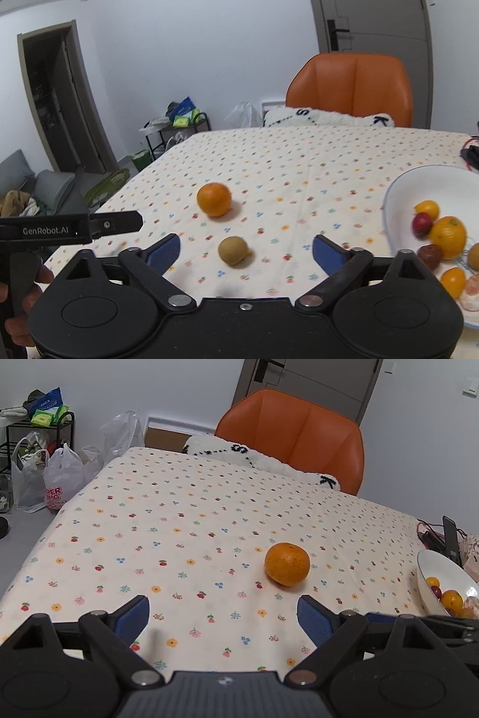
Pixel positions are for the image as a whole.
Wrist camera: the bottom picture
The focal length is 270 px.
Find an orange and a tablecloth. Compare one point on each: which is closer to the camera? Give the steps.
Orange: at (287, 563), depth ≈ 23.5 cm
Tablecloth: at (191, 518), depth ≈ 31.0 cm
Comparison: 23.5 < 31.0
Answer: orange
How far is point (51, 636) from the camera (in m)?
0.071
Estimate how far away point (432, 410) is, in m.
0.962
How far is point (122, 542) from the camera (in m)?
0.243
